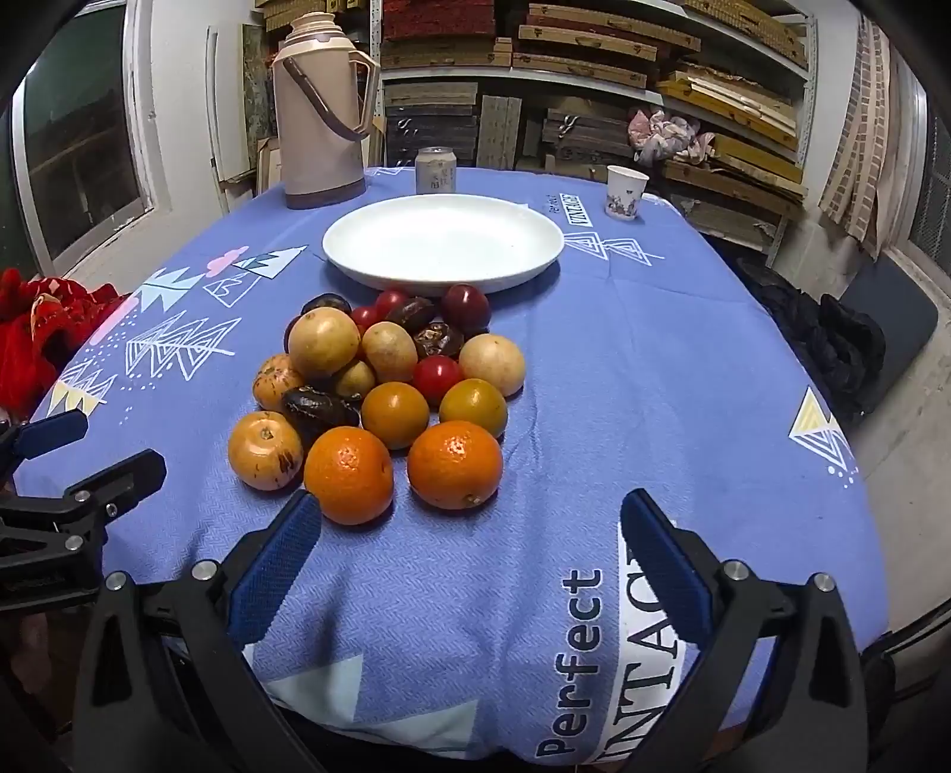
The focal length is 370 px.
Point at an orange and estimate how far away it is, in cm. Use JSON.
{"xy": [453, 465], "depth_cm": 16.1}
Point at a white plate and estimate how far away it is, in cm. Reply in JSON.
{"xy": [421, 245], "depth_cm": 39.6}
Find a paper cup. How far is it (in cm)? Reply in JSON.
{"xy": [625, 184], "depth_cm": 48.1}
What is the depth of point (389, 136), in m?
1.276
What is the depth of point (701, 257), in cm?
44.1
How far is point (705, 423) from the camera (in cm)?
22.6
